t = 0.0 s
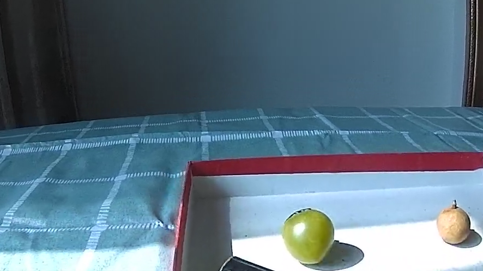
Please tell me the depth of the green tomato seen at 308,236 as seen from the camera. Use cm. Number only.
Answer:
25.2
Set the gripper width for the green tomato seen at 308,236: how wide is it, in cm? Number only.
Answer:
3.6
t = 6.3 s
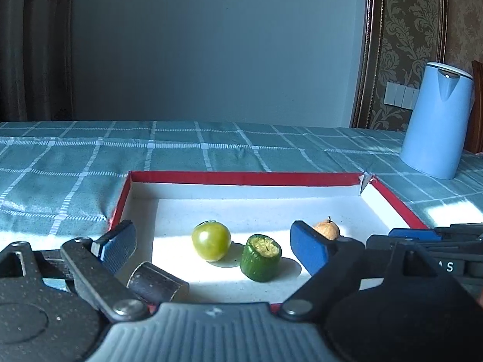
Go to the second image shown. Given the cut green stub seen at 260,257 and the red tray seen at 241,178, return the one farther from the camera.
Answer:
red tray
